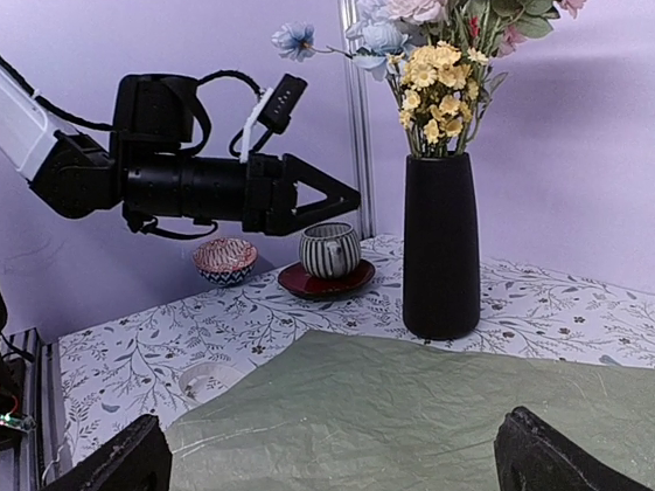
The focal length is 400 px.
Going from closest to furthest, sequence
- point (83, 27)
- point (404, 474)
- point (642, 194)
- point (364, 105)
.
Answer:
point (404, 474) → point (642, 194) → point (83, 27) → point (364, 105)

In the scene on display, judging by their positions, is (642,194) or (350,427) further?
(642,194)

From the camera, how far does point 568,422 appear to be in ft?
0.926

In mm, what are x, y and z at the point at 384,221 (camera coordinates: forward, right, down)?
(905, 131, -55)

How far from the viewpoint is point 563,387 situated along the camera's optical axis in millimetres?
327

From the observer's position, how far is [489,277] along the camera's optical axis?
1.991 feet

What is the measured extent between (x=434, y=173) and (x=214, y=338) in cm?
34.7

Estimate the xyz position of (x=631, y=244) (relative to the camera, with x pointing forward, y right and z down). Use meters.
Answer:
(0.474, 0.453, 0.002)

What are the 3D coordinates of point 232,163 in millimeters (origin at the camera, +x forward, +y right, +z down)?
(329, -81, -70)

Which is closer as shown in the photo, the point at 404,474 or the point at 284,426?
the point at 404,474

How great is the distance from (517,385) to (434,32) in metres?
0.368

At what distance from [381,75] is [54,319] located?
0.633 m

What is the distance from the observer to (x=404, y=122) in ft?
1.247

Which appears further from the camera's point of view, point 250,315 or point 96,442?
point 250,315

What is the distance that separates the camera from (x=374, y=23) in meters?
0.387

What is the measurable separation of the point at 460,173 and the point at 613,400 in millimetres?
283

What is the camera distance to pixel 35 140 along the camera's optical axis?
27.1 cm

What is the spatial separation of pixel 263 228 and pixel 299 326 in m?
0.234

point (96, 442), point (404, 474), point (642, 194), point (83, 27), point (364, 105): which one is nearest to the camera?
point (404, 474)

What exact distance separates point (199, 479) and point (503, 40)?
515 millimetres

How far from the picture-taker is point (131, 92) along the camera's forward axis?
11.05 inches

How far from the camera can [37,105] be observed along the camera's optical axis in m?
0.274

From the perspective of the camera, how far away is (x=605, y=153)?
0.476 metres
